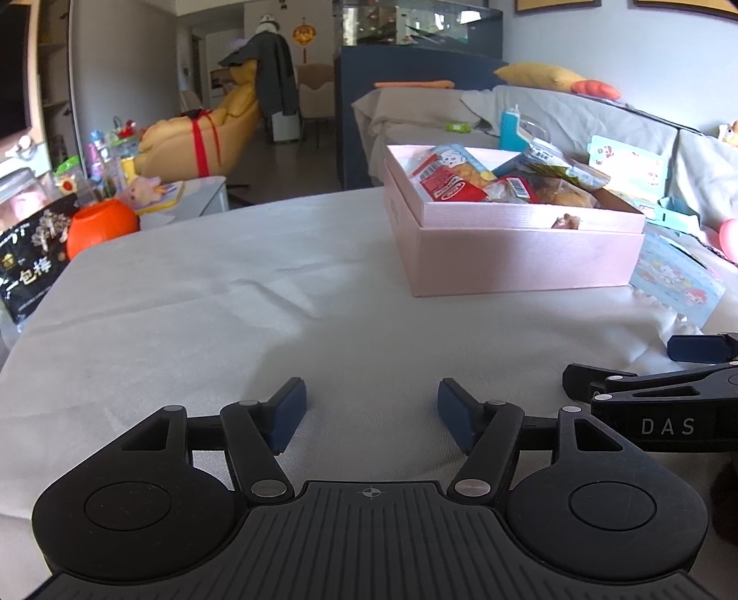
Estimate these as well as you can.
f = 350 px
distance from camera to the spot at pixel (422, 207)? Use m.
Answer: Approx. 0.197 m.
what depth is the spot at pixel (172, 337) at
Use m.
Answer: Approx. 0.192 m.
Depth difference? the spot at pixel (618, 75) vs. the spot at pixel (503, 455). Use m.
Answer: Approx. 0.816 m.
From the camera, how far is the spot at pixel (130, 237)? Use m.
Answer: Approx. 0.327 m.
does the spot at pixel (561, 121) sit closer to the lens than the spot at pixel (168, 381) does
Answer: No.
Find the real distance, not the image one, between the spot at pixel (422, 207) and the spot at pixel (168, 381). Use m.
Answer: Approx. 0.176 m.
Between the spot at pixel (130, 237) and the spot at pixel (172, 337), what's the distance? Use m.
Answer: Approx. 0.229 m.
